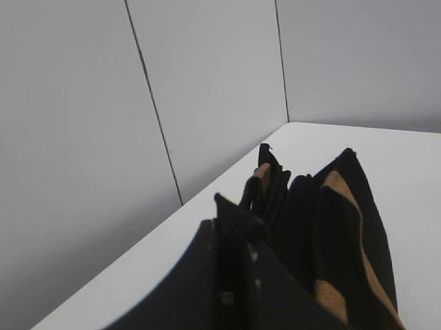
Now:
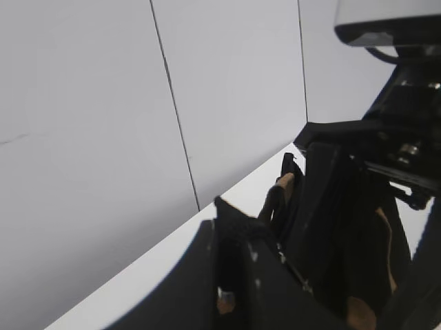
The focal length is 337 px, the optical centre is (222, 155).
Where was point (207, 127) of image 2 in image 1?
[187, 119]
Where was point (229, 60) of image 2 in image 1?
[206, 49]
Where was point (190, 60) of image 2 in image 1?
[166, 49]
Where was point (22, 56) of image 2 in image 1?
out of view
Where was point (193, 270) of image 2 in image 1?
on the gripper
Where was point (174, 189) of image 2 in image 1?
[156, 184]
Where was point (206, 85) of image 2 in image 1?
[184, 75]
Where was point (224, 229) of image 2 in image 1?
on the gripper
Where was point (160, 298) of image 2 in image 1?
on the gripper
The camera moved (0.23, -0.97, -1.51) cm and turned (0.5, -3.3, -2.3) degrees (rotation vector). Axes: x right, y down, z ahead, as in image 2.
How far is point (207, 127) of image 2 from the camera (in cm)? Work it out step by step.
Same point in image 1: (187, 119)
Lens distortion: small
With the camera's turn undone = (187, 119) rotated by (-0.5, 3.3, 2.3) degrees = (208, 121)
Disparity in y = 121 - 127 = -6 px, too small to triangulate
Depth by eye ≈ 62.5 cm
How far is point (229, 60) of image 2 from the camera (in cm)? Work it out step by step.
Same point in image 1: (206, 49)
Lens distortion: small
With the camera's turn undone = (206, 49) rotated by (-0.5, 3.3, 2.3) degrees = (230, 52)
Disparity in y = 52 - 60 = -8 px, too small to triangulate
Depth by eye ≈ 62.9 cm
